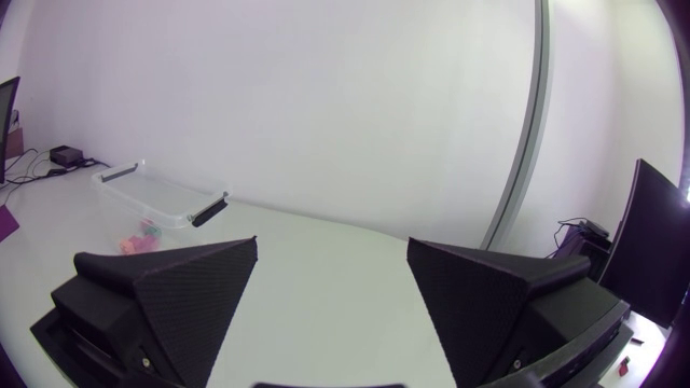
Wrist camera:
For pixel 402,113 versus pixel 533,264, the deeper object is pixel 402,113.
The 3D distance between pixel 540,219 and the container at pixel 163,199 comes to 158.9 centimetres.
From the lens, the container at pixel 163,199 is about 64.7 centimetres away.
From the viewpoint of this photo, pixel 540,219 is 88.6 centimetres away.
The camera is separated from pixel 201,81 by 66.3 centimetres.
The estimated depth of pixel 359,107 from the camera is 71.3 centimetres.
